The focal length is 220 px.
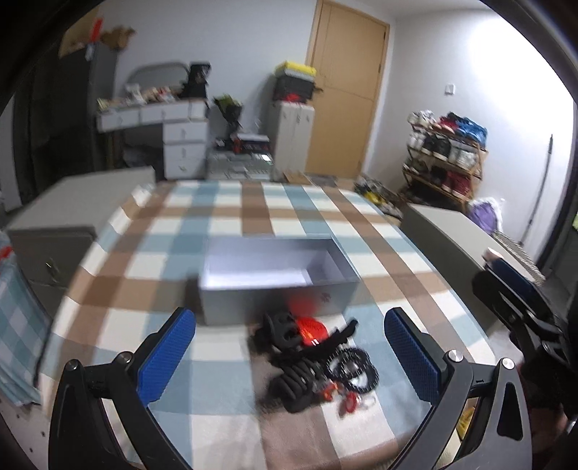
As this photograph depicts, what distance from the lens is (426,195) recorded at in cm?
151.0

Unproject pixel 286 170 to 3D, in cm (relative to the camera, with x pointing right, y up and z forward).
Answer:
(-2.8, 62.9, 176.3)

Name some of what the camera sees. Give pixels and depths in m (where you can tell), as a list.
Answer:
- grey cabinet [72, 217]
- grey box [278, 278]: 0.331 m
- checked tablecloth [231, 217]: 0.467 m

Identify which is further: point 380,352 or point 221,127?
point 221,127

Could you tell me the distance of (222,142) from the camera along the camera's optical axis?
57.60 inches

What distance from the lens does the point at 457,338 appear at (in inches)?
10.24

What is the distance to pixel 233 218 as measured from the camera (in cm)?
46.2

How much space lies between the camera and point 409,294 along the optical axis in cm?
33.9

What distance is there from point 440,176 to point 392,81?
4.699 feet

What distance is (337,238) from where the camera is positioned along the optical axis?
45.4cm

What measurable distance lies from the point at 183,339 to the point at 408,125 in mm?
2442

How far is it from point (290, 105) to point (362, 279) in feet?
5.174

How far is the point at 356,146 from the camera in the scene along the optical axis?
233.3 centimetres

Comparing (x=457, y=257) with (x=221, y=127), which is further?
(x=221, y=127)

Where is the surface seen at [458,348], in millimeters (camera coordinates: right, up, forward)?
(261, -156, 244)

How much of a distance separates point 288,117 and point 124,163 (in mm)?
1469

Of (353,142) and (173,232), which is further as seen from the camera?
(353,142)

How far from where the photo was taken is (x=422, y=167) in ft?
4.831
